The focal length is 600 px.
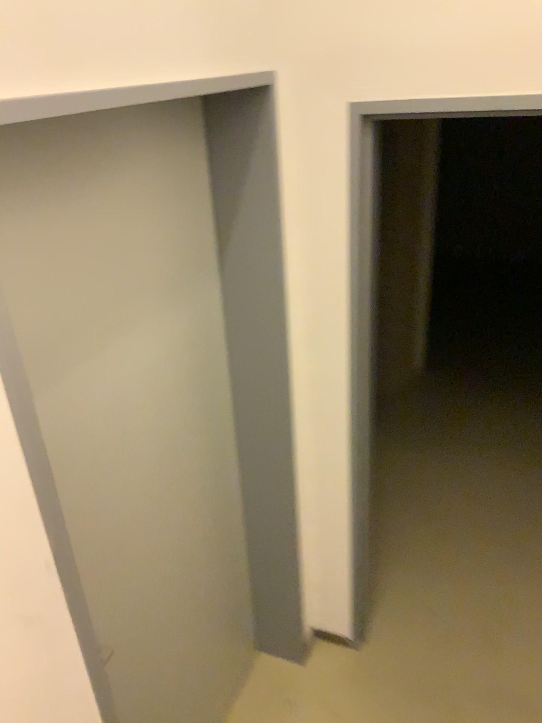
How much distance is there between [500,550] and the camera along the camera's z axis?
288 centimetres

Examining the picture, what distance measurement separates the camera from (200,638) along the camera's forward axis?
6.32 ft

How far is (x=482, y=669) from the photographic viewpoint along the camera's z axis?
2.32m

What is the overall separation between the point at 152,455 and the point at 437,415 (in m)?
2.81

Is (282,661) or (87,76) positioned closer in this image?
(87,76)

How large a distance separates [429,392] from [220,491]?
2600 millimetres

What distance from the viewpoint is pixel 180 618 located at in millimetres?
1794

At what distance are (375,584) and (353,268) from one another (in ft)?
5.35

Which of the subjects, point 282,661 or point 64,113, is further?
point 282,661

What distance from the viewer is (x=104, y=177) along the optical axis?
124 centimetres

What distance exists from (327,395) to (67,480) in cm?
95

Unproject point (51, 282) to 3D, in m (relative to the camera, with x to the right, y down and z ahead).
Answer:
(-0.41, -0.13, 1.14)

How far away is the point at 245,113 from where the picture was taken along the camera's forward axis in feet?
5.05

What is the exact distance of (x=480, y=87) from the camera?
1.43 meters

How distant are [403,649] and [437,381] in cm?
227

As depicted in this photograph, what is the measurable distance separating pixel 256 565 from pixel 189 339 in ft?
3.34

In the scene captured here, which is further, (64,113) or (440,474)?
(440,474)

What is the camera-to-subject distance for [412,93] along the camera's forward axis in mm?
1490

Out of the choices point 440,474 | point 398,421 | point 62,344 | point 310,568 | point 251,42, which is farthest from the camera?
point 398,421

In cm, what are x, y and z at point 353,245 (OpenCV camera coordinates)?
(24, -31, 172)

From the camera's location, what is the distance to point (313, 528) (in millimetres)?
2248

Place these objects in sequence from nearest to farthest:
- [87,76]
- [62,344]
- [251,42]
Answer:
[87,76], [62,344], [251,42]

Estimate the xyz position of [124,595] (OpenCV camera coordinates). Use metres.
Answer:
(-0.37, 0.61, 1.53)
